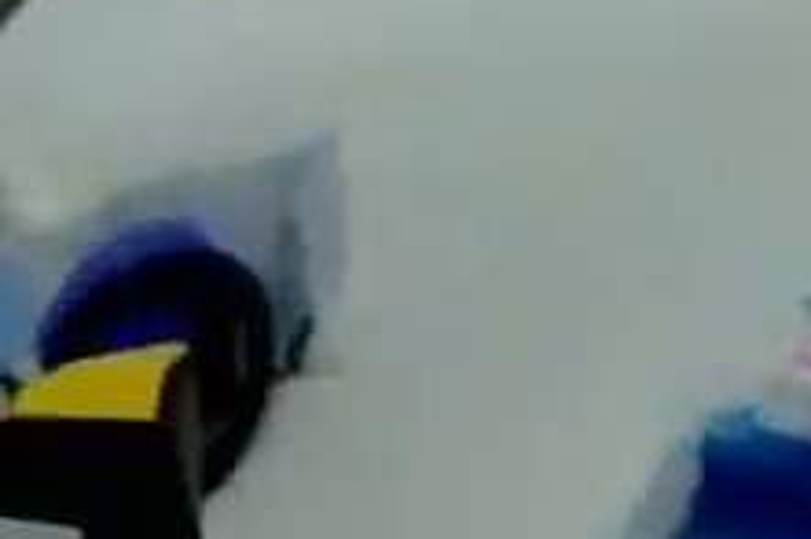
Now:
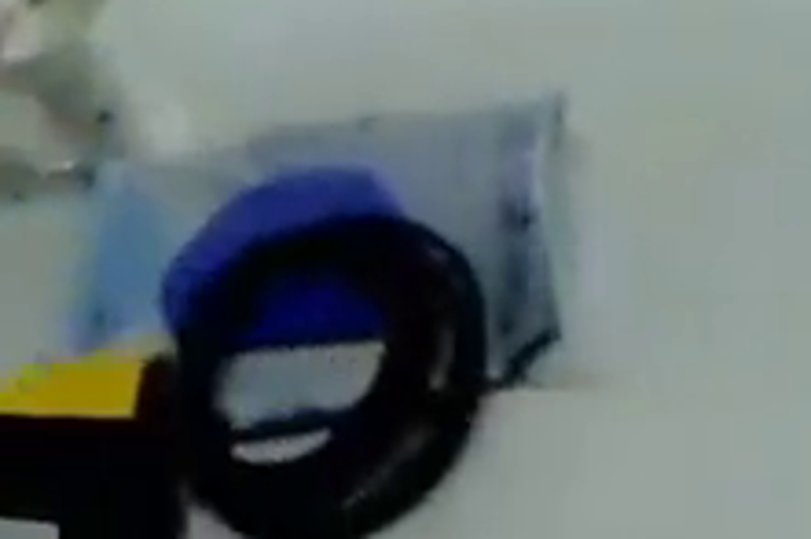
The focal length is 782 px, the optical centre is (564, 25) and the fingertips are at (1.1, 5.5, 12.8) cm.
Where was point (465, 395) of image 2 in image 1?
[258, 395]
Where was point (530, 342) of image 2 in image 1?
[295, 339]
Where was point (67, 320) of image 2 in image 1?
out of view
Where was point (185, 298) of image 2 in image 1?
[48, 342]
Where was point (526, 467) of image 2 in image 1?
[307, 449]
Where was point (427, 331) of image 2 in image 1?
[227, 344]
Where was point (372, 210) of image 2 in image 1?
[189, 249]
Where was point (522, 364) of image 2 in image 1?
[294, 360]
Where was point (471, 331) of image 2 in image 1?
[263, 340]
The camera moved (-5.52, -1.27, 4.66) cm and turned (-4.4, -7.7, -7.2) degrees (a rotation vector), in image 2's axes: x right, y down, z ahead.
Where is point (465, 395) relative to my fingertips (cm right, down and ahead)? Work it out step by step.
Same point in image 1: (258, 395)
Lens distortion: too large to triangulate
Estimated depth ≈ 19.5 cm
Right of the camera ≈ -2.7 cm
Down from the camera ≈ 10.1 cm
From the fingertips = (right, down, depth) − fingertips = (-2.7, 10.1, 19.5) − (1.1, 5.5, 12.8) = (-3.8, 4.6, 6.7) cm
Would the fingertips close on that exact spot? no
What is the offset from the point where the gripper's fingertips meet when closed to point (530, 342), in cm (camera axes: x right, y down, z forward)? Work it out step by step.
Same point in image 1: (295, 339)
Lens distortion: too large to triangulate
Estimated depth ≈ 19.6 cm
Right of the camera ≈ -0.9 cm
Down from the camera ≈ 8.5 cm
From the fingertips = (right, down, depth) − fingertips = (-0.9, 8.5, 19.6) − (1.1, 5.5, 12.8) = (-2.0, 3.0, 6.8) cm
Would the fingertips close on that exact spot? no
